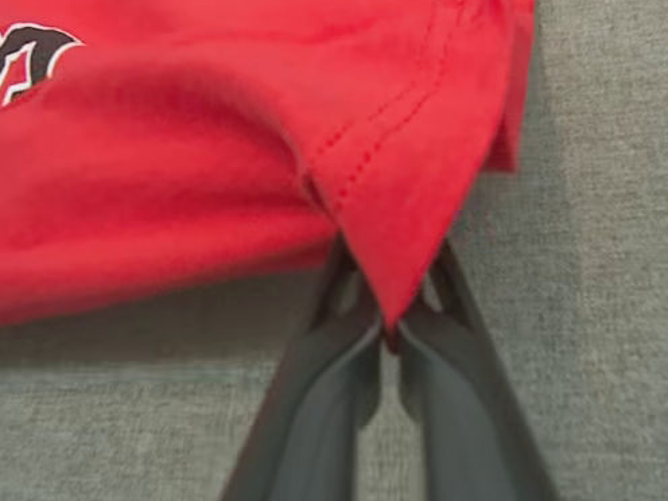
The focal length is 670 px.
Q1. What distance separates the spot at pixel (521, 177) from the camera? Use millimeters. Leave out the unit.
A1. 144

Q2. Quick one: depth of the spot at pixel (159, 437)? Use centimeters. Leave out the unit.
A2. 14.9

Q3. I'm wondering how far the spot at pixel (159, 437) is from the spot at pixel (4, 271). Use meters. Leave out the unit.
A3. 0.053

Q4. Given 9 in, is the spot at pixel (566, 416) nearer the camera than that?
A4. Yes

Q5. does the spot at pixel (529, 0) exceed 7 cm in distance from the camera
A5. Yes

